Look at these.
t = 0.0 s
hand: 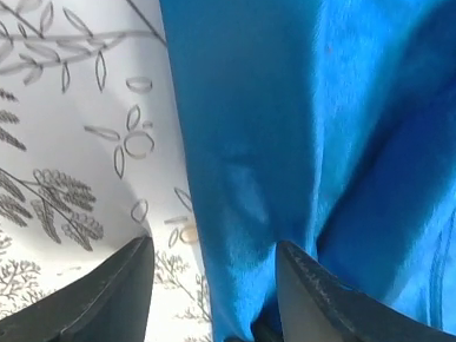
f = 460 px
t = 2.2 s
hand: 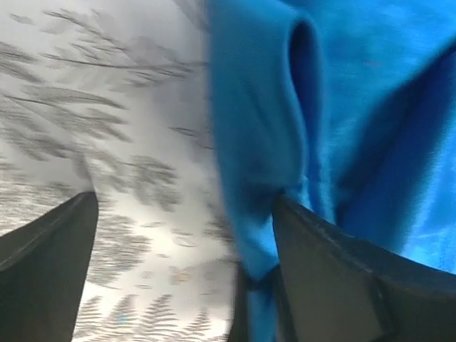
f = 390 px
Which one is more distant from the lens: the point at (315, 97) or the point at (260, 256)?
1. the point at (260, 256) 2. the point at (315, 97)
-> 1
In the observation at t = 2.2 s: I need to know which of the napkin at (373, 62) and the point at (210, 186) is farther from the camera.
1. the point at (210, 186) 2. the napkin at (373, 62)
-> 1
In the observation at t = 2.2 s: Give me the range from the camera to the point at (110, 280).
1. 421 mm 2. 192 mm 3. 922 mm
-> 2
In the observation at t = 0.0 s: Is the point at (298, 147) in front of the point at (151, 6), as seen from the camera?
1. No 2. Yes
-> 1
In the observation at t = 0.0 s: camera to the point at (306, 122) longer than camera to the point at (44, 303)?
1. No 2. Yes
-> 2
